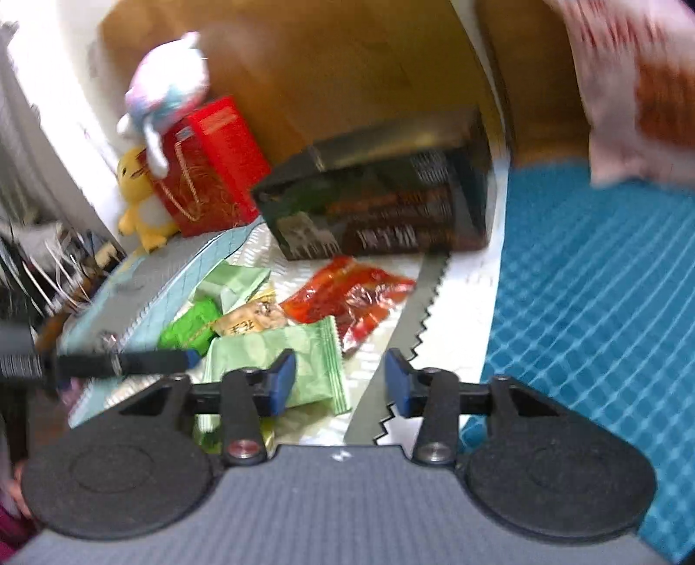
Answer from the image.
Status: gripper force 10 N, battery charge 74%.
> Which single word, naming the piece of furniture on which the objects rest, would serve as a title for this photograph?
Bed
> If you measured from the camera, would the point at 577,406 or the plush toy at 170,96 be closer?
The point at 577,406, I think.
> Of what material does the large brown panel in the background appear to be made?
The large brown panel appears to be made of wood.
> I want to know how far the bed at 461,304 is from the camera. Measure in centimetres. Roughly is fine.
Somewhere near 19cm.
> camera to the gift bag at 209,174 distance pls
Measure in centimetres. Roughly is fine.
It's about 44cm away.
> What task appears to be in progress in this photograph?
The gripper appears to be approaching a group of small packets, possibly to pick one up.
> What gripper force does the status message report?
The status message reports a gripper force of 10 N.
